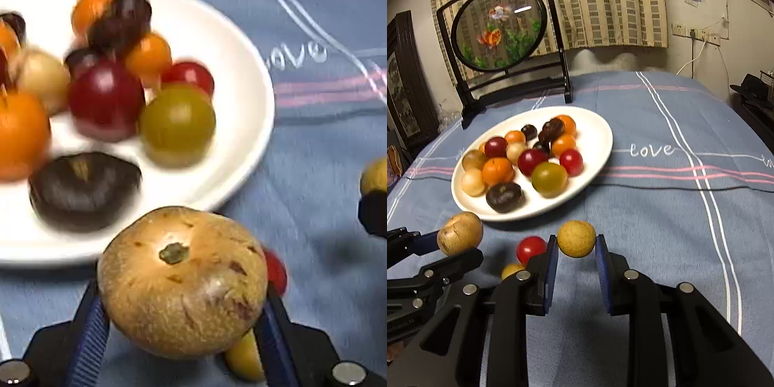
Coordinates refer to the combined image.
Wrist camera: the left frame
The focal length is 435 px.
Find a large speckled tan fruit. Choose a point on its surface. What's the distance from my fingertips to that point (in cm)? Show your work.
Where the fingertips would meet: at (178, 292), depth: about 13.1 cm
Large speckled tan fruit: at (183, 283), depth: about 9.7 cm
Forward = object depth - fingertip depth = 9.7 - 13.1 = -3.4 cm
Right of the fingertips: about 0.1 cm
Down from the fingertips: about -1.1 cm
Total distance = sqrt(forward^2 + right^2 + down^2) = sqrt((-3.4)^2 + 0.1^2 + (-1.1)^2) = 3.6 cm
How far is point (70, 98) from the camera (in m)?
0.210
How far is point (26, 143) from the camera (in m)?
0.188
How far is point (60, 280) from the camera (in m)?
0.177
